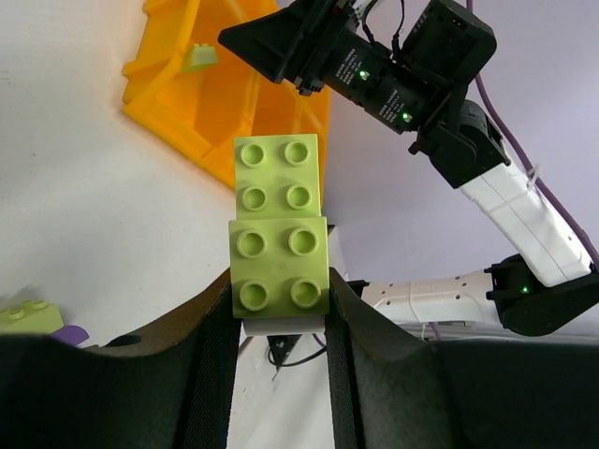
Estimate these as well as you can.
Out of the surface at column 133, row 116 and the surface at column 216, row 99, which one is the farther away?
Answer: The surface at column 216, row 99
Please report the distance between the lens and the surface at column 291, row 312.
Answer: 12.4 cm
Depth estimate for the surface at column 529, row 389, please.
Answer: 3.2 cm
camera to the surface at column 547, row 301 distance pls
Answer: 43.2 cm
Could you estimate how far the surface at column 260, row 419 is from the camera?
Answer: 58.0 cm
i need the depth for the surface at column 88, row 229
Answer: 33.3 cm
